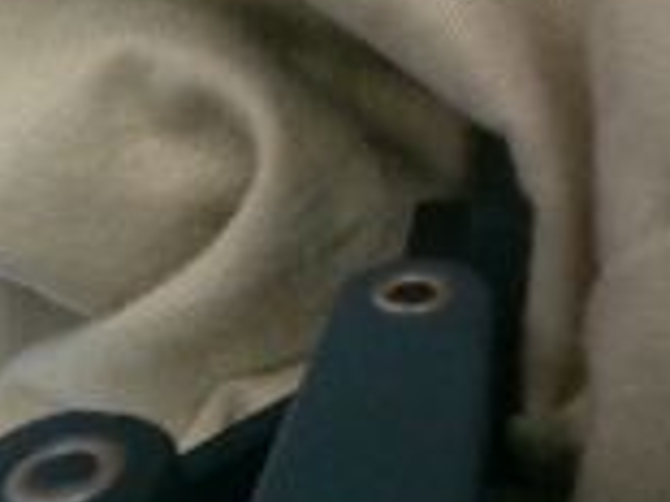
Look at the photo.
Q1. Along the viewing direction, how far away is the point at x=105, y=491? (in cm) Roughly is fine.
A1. It's 7 centimeters away.

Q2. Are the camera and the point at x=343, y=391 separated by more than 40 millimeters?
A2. Yep.

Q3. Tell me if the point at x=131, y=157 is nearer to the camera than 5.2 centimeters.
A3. Nope.

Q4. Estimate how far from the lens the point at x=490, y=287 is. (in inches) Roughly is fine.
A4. Roughly 3 inches.

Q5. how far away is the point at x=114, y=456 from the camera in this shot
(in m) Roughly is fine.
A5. The point at x=114, y=456 sits about 0.07 meters away.

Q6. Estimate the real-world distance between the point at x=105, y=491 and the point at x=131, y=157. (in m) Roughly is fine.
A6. Looks like 0.05 meters.

